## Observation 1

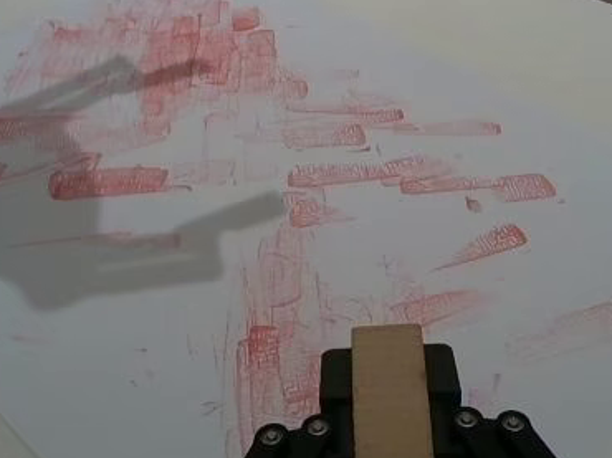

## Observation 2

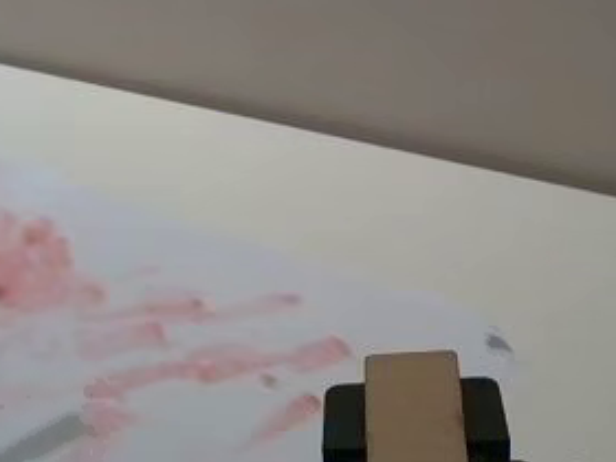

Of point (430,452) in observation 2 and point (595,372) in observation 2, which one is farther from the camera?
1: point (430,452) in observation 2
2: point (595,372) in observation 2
2
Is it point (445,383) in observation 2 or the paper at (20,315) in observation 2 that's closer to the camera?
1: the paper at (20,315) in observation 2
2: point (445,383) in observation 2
2
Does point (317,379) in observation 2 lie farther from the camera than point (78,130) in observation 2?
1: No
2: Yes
1
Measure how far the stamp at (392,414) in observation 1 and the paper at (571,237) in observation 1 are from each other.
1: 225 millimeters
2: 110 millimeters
2
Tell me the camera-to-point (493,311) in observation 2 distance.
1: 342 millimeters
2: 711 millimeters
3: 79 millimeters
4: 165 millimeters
1
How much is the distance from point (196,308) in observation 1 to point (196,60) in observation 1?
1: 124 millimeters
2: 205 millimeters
1
